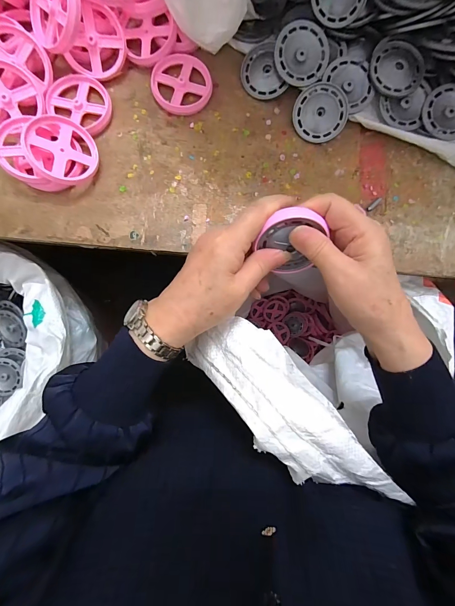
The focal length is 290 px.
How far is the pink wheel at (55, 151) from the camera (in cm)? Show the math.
Edges: (21, 144), (96, 145)
Actual size ~ 7.3 cm
Size in the image = sqrt((96 - 21)**2 + (145 - 144)**2) = 75 px
Depth = focal length * actual size / size in the image = 290 * 7.3 / 75 = 28.2 cm
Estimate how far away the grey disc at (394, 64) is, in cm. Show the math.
Edges: (397, 39), (397, 98)
Actual size ~ 6.3 cm
Size in the image = 98 - 39 = 59 px
Depth = focal length * actual size / size in the image = 290 * 6.3 / 59 = 31.0 cm
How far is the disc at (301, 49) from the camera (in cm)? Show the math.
Edges: (301, 19), (301, 88)
Actual size ~ 7.3 cm
Size in the image = 88 - 19 = 69 px
Depth = focal length * actual size / size in the image = 290 * 7.3 / 69 = 30.7 cm
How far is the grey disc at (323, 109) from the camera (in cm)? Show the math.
Edges: (320, 81), (320, 143)
Actual size ~ 6.8 cm
Size in the image = 143 - 81 = 62 px
Depth = focal length * actual size / size in the image = 290 * 6.8 / 62 = 31.8 cm
